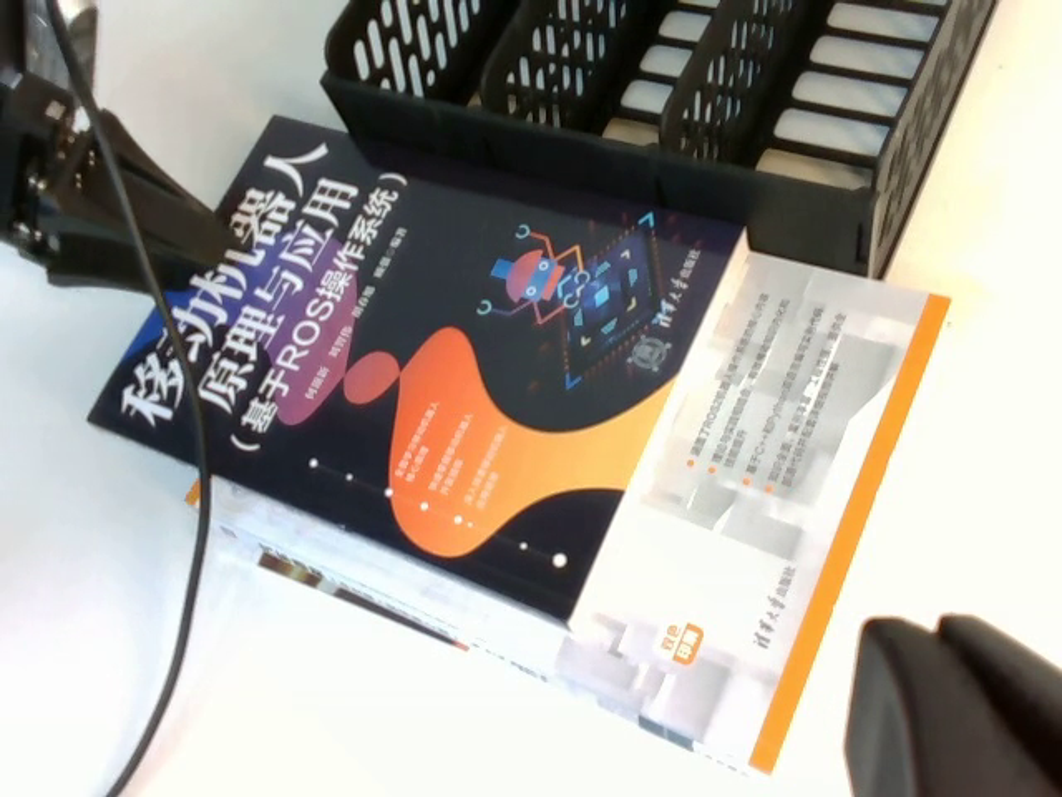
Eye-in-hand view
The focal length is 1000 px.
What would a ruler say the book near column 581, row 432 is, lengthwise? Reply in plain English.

At its longest, the book near column 581, row 432 measures roughly 30.5 centimeters.

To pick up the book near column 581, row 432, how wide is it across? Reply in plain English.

For the book near column 581, row 432, the width is 19.7 centimeters.

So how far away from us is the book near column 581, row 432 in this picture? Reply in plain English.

As far as I can tell, the book near column 581, row 432 is 38.4 centimeters from the camera.

